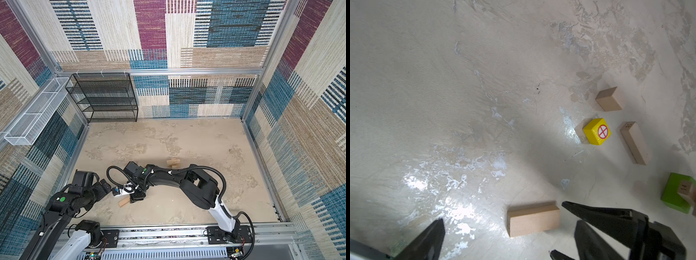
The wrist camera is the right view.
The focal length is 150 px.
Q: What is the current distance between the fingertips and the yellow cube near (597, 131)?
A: Distance is 19.3 cm.
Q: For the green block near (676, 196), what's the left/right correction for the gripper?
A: 32.1 cm right, more or less.
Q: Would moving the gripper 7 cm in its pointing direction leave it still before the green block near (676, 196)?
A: Yes
